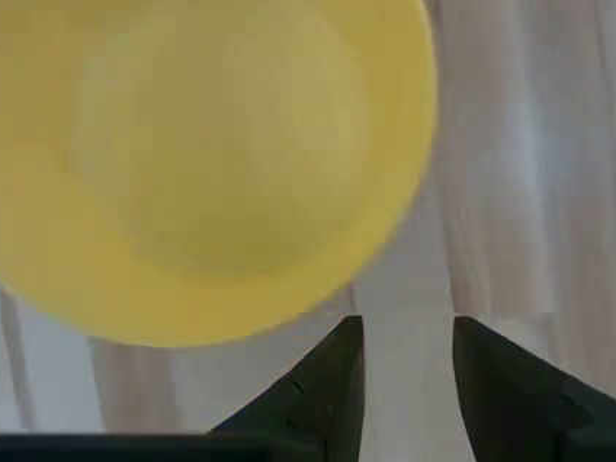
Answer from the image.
Is the yellow bowl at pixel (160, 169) on the left or right of the gripper as seen in the photo?
left
Along the approach vector, what's the offset from the TCP to the yellow bowl?
1.5 inches
